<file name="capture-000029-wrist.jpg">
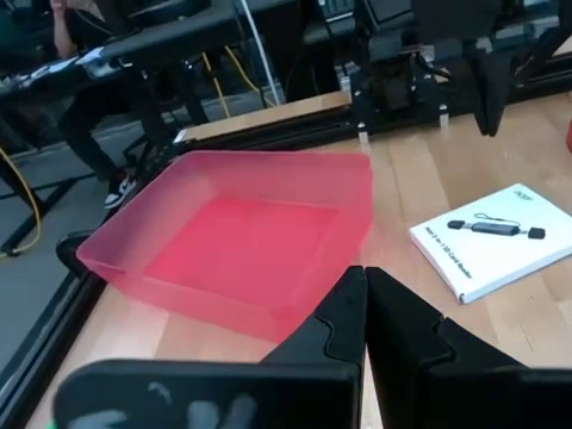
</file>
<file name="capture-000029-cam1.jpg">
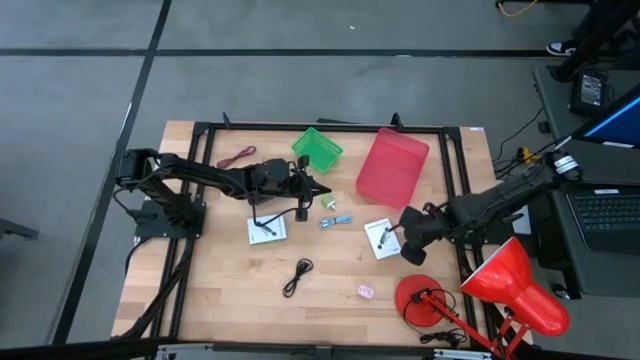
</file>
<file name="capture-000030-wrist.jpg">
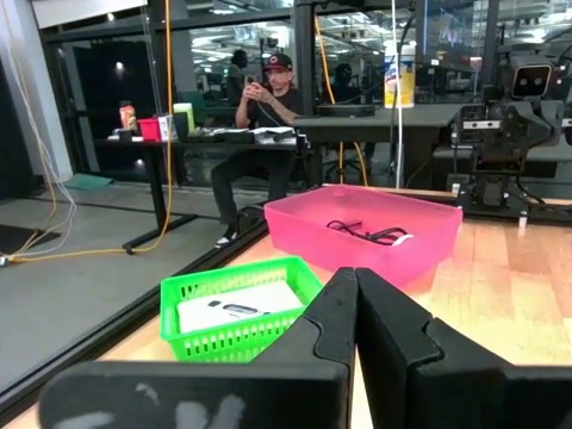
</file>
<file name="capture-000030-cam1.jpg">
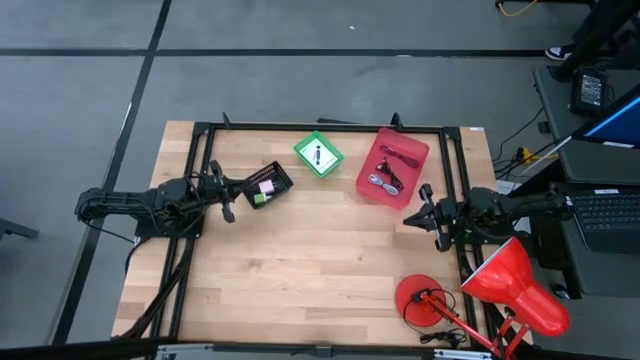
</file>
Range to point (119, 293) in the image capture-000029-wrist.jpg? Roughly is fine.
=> 43 cm.
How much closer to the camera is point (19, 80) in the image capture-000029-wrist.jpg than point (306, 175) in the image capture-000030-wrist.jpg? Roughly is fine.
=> 86 cm.
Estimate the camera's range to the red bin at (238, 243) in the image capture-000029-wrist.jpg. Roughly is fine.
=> 43 cm.
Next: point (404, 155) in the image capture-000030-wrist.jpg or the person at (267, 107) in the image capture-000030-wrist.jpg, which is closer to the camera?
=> Point (404, 155) in the image capture-000030-wrist.jpg.
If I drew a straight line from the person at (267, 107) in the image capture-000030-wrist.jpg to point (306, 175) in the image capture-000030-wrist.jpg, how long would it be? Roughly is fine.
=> 54 cm.
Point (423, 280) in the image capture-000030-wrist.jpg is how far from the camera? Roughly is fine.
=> 49 cm.
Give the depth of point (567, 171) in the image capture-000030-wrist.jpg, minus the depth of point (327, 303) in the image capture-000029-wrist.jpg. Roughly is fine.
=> 80 cm.
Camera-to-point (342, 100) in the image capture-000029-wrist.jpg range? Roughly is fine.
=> 62 cm.
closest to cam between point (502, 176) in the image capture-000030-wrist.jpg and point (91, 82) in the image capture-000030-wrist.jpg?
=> Point (502, 176) in the image capture-000030-wrist.jpg.
